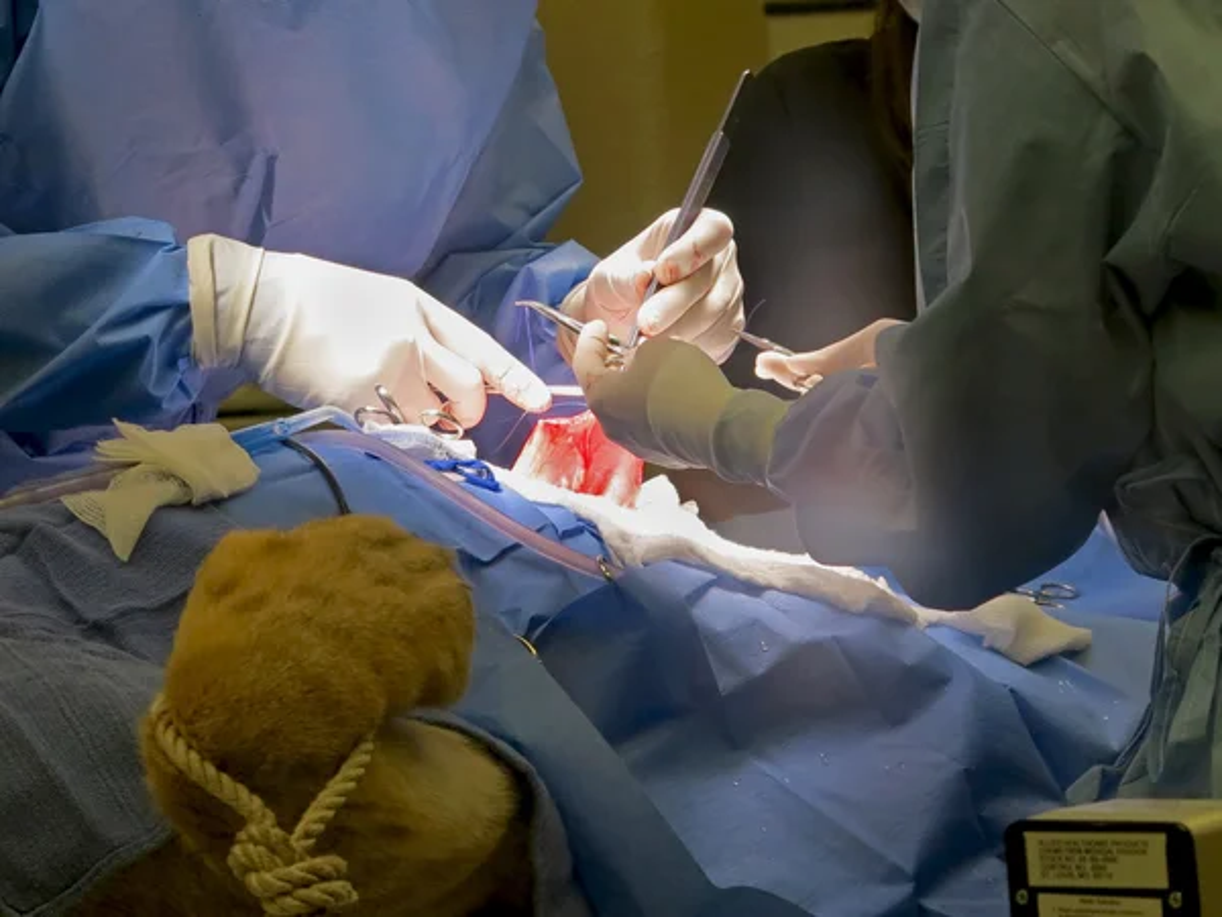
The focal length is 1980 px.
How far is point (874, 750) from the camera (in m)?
0.982
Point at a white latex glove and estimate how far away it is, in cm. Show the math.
Pixel: (343, 335)
Endpoints: (192, 290), (550, 396)
Size in the image = √((550 − 192)² + (396 − 290)²) = 373 px
True size ≈ 23.0 cm
Depth = focal length × true size ÷ size in the image = 1980 × 23.0 ÷ 373 = 122.1 cm
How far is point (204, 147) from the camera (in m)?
1.257
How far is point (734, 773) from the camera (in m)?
0.976
